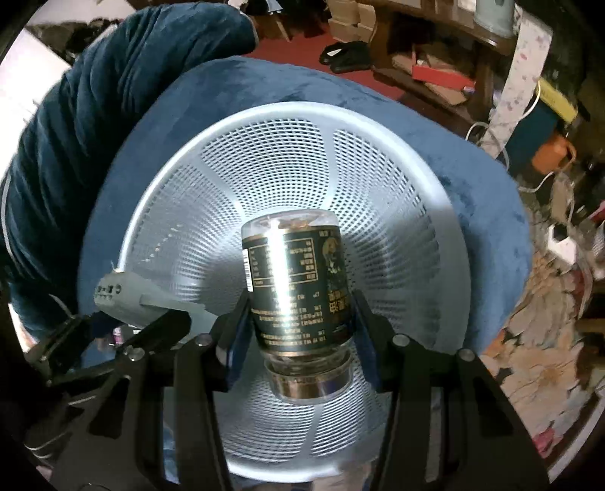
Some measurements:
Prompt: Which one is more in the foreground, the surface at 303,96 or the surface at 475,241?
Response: surface at 475,241

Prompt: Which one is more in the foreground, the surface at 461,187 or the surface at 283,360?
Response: surface at 283,360

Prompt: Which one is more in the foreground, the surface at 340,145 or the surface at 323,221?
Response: surface at 323,221

